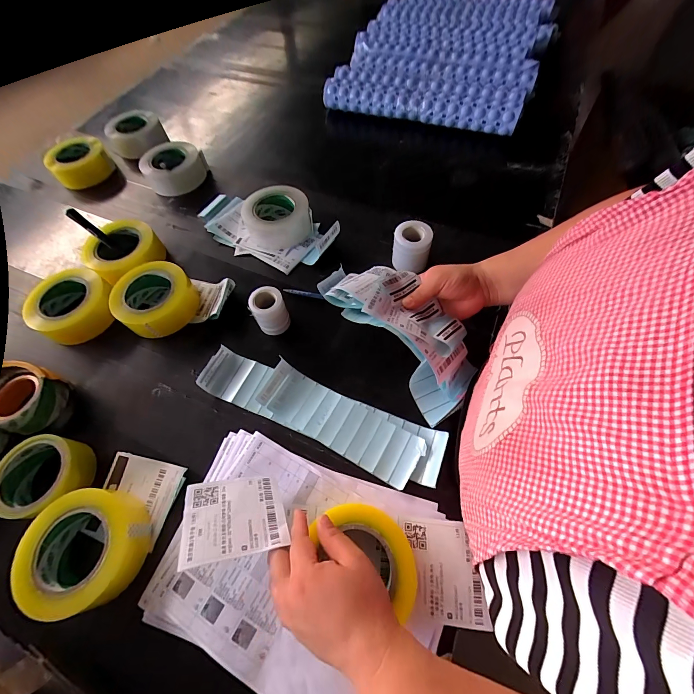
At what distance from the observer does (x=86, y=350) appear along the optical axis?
0.55 meters

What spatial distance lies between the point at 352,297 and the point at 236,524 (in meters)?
0.29

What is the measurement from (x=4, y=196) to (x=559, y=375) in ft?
3.59

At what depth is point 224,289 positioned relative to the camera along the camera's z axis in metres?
0.54

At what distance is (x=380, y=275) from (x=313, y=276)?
16.0 cm

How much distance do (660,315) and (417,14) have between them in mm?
1363

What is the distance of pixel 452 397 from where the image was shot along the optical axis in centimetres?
46.1

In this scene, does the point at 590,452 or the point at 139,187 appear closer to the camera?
the point at 590,452

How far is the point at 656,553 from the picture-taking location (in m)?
0.14

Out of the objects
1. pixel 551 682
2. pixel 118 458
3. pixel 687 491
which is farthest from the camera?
pixel 118 458

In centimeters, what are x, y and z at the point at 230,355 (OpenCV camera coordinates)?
(-18.1, 1.3, 50.6)

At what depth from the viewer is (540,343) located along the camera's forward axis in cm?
25.7

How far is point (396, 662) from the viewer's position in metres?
0.24

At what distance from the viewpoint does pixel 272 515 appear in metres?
0.35

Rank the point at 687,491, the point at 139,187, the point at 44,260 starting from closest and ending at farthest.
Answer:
the point at 687,491 → the point at 44,260 → the point at 139,187

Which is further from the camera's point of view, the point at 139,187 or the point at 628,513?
the point at 139,187

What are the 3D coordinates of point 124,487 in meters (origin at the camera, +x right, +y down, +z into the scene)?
(-0.293, 0.185, 0.432)

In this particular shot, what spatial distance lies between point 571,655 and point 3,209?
1113 mm

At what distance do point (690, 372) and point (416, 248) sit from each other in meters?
0.40

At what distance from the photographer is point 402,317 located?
43.2 cm

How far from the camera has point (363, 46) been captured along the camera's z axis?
884 millimetres

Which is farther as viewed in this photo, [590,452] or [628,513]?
[590,452]

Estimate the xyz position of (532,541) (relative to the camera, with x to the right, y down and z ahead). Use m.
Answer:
(0.104, 0.109, 0.185)
